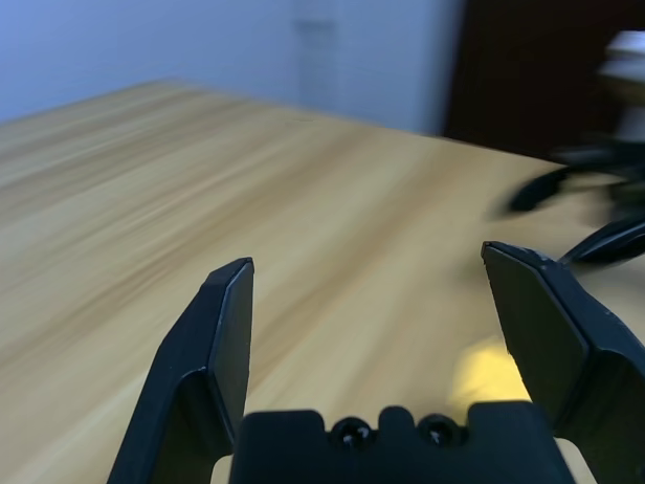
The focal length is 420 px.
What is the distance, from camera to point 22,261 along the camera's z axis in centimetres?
43.7

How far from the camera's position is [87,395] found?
12.47 inches

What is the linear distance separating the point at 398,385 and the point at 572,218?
0.39 metres

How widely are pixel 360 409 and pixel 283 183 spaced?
0.37 m

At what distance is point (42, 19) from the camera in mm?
737

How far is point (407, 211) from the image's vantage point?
1.856 feet

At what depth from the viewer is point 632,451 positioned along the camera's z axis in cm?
7.0

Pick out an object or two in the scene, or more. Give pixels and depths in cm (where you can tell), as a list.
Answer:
- wooden desk (141, 194): 56.0 cm
- pale wall (194, 41)
- dark panel (528, 67)

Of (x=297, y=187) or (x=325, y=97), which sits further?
(x=325, y=97)

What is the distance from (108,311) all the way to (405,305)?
0.29 meters

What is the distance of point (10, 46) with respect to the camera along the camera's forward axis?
71.7 centimetres

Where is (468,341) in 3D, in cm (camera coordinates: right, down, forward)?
(13.5, 9.2, 38.2)

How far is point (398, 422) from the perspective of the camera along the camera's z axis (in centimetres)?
6.1

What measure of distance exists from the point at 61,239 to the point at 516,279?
509 mm

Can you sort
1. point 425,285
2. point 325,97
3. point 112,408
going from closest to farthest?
point 112,408, point 425,285, point 325,97

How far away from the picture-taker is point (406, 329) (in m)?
0.39

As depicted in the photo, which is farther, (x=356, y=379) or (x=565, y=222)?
(x=565, y=222)

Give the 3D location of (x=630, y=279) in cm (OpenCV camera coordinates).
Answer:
(34.1, 4.1, 45.6)
